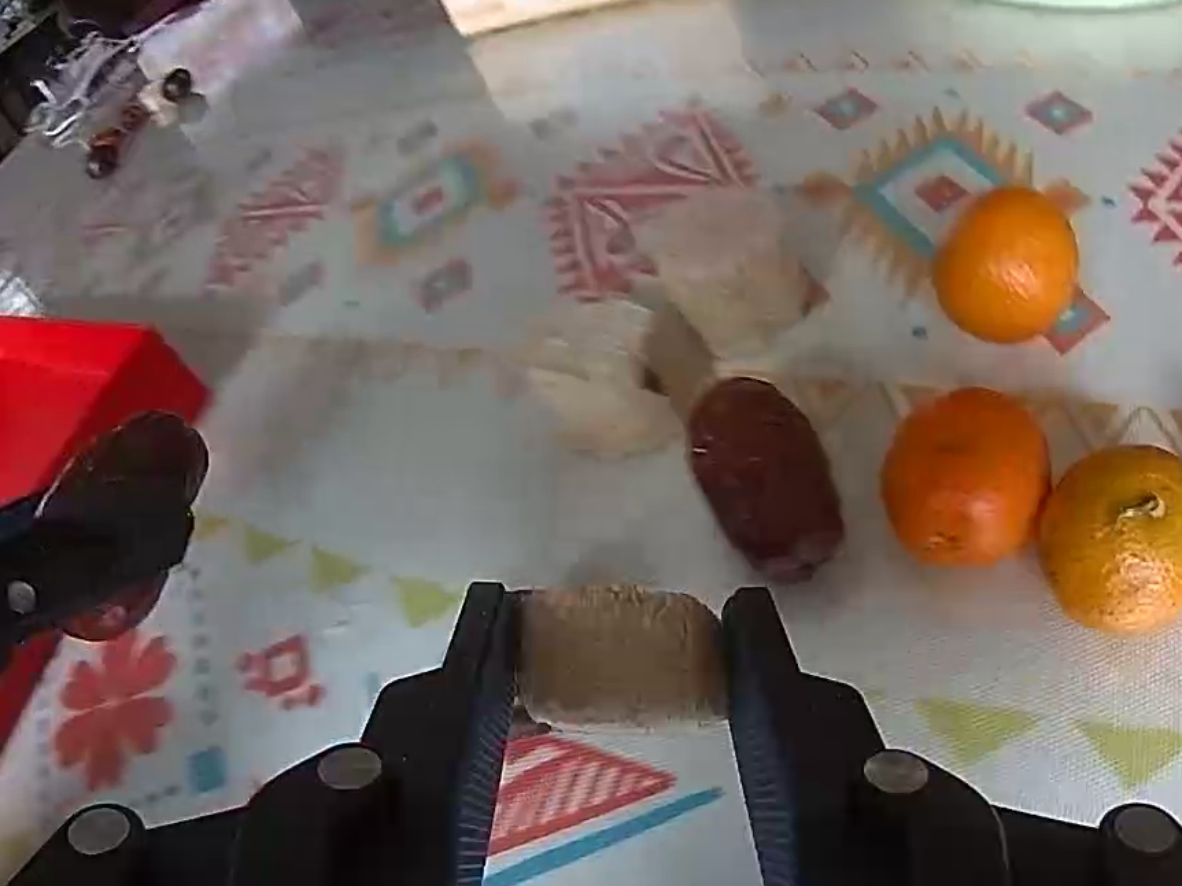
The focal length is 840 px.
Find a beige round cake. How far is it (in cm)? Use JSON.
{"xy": [620, 659], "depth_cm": 11.0}
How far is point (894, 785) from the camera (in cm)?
7.5
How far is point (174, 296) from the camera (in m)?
0.339
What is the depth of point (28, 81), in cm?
321.9
